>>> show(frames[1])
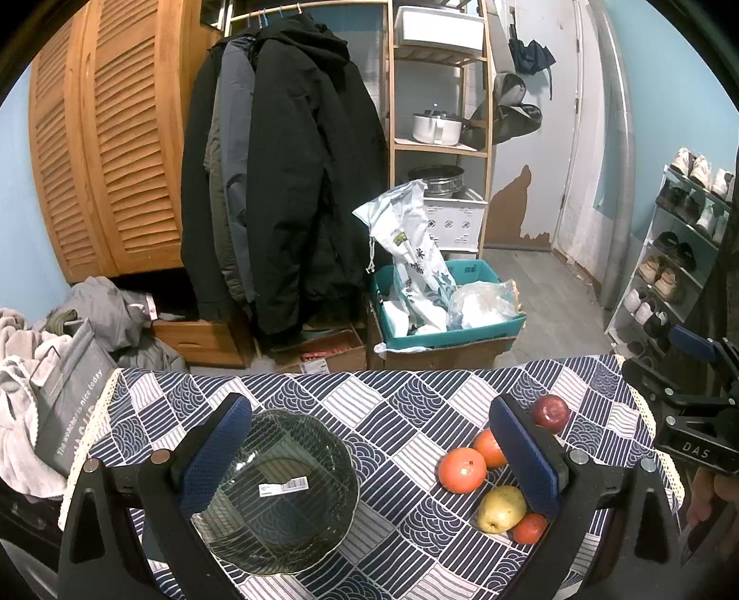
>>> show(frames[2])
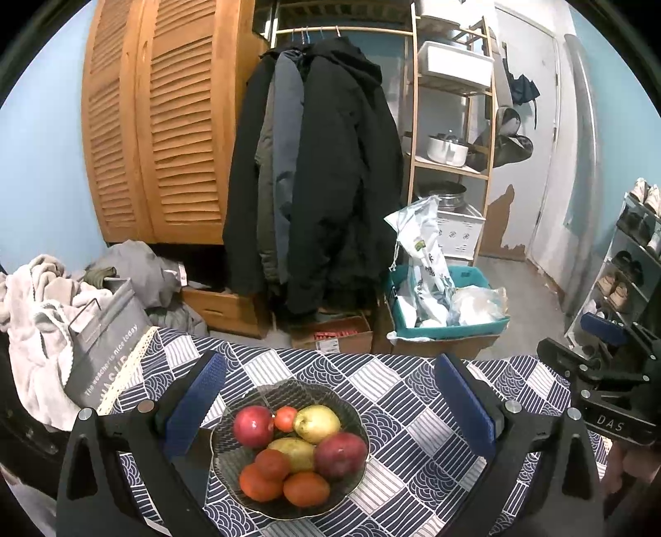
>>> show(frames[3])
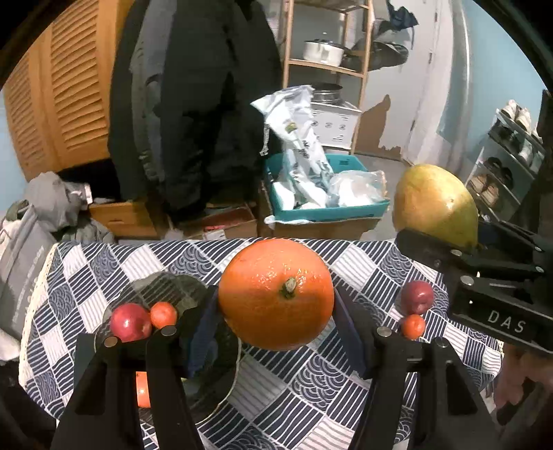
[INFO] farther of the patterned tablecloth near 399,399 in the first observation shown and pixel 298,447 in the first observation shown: The patterned tablecloth near 399,399 in the first observation shown
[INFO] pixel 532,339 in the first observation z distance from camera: 108 cm
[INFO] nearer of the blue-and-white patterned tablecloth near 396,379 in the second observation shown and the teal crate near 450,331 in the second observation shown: The blue-and-white patterned tablecloth
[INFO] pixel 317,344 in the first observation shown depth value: 89 cm
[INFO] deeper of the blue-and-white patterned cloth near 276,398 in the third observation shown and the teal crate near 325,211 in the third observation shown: The teal crate
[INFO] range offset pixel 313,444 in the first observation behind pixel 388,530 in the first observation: 11 cm
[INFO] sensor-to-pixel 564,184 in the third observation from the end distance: 147 cm
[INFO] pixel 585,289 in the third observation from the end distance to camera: 140 cm
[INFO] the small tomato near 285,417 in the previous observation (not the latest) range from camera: 36 cm
